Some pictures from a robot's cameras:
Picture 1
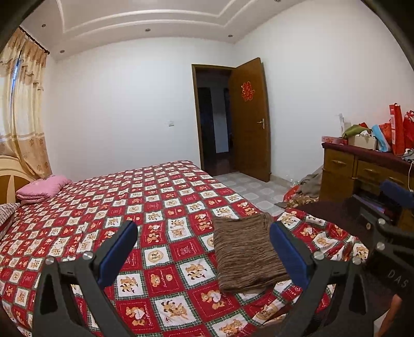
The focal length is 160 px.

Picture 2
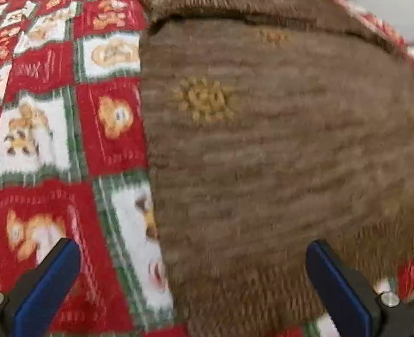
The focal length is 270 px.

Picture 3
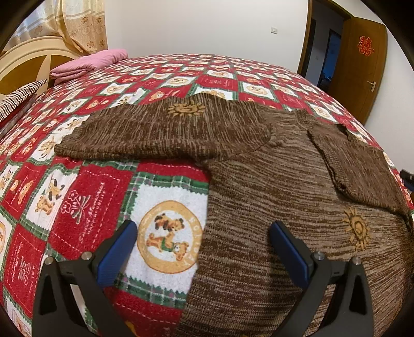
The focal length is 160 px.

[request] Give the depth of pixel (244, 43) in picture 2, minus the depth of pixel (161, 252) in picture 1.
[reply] -0.6 feet.
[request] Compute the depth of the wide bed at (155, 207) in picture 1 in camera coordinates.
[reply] 2.5 feet.
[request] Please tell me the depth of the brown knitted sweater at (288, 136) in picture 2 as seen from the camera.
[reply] 0.7 feet.
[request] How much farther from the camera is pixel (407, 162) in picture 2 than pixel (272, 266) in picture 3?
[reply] 0.4 feet.
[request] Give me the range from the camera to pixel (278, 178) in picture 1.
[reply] 7.9 feet.
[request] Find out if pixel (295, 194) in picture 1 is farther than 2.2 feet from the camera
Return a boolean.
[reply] True
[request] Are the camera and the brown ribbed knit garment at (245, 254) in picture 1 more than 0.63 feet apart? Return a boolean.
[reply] True
